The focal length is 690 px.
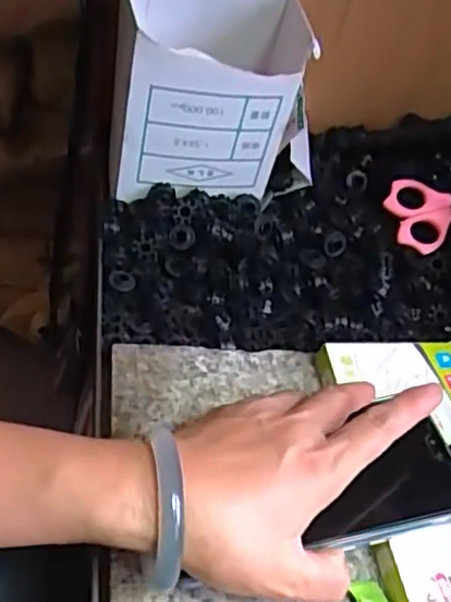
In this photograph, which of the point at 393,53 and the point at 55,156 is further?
the point at 55,156

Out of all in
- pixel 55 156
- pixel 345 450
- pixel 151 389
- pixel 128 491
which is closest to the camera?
pixel 128 491

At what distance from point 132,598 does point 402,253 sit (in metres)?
0.321

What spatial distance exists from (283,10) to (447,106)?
188 mm

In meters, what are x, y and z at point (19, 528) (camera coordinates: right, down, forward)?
(-0.086, 0.095, 0.281)

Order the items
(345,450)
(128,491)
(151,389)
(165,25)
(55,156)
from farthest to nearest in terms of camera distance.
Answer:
(55,156) → (165,25) → (151,389) → (345,450) → (128,491)

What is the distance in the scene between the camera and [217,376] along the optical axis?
0.424 meters

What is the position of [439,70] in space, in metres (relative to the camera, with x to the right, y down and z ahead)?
(0.176, -0.190, 0.578)

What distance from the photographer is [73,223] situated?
1.208 metres

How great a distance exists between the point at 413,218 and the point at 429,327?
0.294ft

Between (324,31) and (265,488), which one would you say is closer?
(265,488)

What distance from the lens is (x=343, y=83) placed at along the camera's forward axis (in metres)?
0.574

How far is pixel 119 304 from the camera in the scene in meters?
0.460

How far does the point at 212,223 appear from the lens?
0.490 metres

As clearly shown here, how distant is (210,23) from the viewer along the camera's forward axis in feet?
1.620

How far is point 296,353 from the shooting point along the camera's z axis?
17.57 inches

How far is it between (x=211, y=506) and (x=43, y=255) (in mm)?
1052

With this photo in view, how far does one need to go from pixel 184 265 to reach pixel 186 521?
9.01 inches

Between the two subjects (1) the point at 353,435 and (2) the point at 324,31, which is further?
(2) the point at 324,31

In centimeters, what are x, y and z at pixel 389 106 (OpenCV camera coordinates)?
(14.0, -16.8, 60.0)

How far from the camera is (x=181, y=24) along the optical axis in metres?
0.490

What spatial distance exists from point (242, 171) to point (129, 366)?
18.4cm

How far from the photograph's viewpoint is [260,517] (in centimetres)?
28.9
